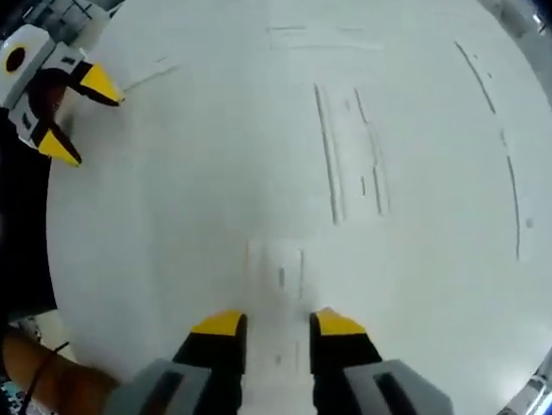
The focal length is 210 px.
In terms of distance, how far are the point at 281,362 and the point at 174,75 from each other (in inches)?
9.70

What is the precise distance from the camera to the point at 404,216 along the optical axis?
12.6 centimetres

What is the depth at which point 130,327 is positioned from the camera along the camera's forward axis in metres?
0.131

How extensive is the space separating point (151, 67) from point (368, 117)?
21.0 centimetres

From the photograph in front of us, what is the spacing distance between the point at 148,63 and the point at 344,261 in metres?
0.260

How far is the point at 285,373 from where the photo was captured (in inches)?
4.48

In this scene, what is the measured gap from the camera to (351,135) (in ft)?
0.438

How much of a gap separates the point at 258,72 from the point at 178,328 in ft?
0.684

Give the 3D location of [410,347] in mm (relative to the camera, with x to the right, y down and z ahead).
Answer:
(108, 111, 116)

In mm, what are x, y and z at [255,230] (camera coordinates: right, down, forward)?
(-13, 14, 132)

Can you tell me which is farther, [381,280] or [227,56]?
[227,56]

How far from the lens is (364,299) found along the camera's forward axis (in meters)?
0.123

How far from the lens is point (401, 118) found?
0.133 metres

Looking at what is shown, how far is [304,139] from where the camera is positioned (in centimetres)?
13.5

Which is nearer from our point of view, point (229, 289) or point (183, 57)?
point (229, 289)

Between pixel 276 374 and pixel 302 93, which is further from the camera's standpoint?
pixel 302 93

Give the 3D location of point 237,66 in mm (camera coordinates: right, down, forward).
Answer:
(-31, -116, 145)

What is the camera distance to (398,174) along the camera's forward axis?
0.129 m

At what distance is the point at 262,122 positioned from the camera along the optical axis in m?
0.138

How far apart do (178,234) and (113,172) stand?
0.298 ft
